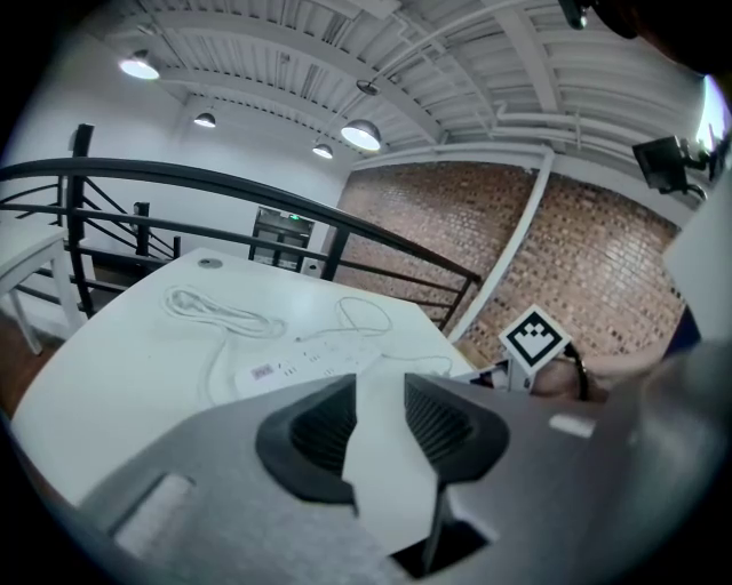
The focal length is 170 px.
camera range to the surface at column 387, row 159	11 feet
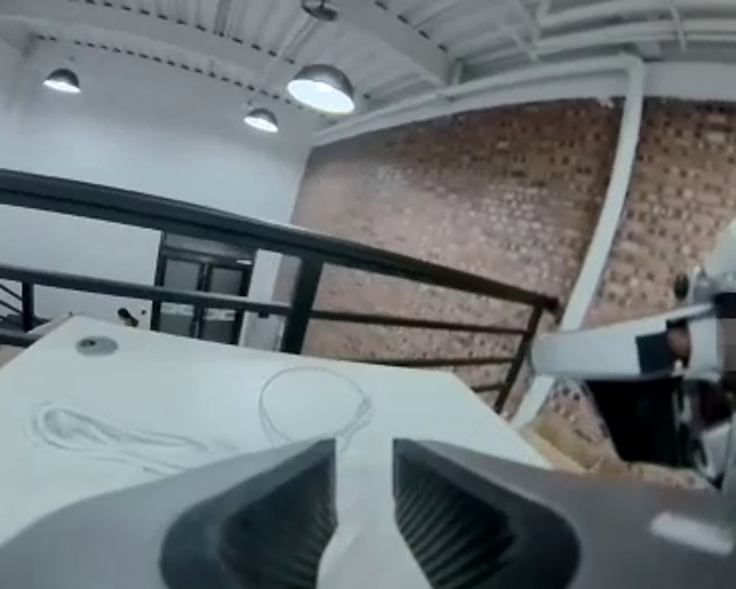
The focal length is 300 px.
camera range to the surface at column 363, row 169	12 feet
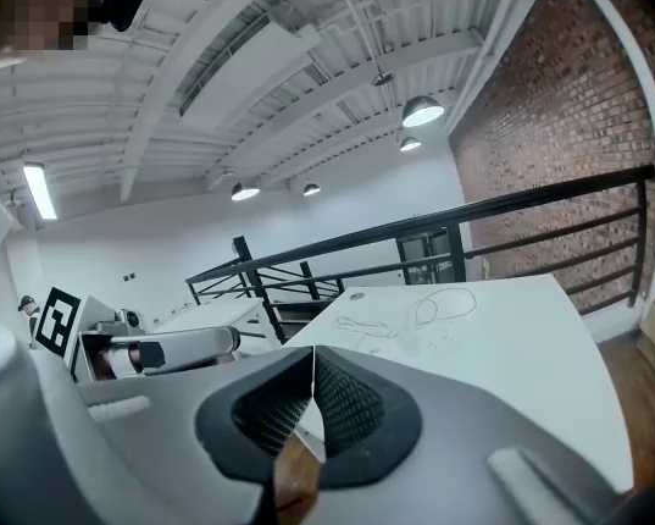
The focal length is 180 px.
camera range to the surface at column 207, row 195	12 feet
